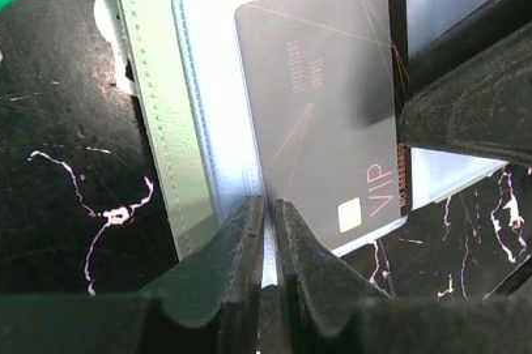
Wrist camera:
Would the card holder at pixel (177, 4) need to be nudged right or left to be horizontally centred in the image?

Right

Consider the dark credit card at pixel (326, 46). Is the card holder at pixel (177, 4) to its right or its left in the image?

Left

